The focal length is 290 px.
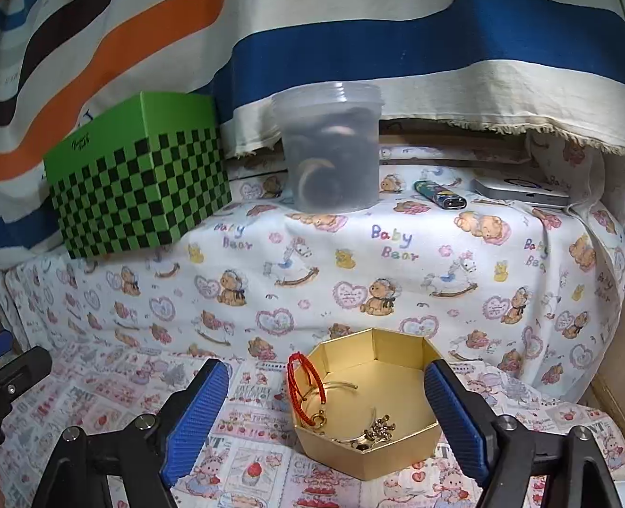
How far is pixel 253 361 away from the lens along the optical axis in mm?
278

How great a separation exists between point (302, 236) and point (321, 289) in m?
0.049

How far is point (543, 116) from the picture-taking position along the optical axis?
0.437ft

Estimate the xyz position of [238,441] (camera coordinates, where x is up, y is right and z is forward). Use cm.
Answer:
(-14.7, -6.1, 19.0)

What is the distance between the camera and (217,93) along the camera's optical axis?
284mm

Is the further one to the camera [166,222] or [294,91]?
[166,222]

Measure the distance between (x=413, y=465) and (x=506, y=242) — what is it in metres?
0.182

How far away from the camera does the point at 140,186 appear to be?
20.5 cm

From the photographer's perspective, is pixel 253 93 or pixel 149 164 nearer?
pixel 149 164

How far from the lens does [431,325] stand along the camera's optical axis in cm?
24.0

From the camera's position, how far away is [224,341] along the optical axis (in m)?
0.287

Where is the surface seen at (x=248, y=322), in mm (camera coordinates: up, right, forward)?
(-65, -61, 267)

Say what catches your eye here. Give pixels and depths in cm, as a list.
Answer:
- gold box [370,419]: 19.4 cm

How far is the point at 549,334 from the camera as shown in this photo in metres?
0.190

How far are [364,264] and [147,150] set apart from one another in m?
0.196

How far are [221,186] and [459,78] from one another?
268 mm

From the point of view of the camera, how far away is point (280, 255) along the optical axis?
236 mm

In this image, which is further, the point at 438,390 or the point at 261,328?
the point at 261,328
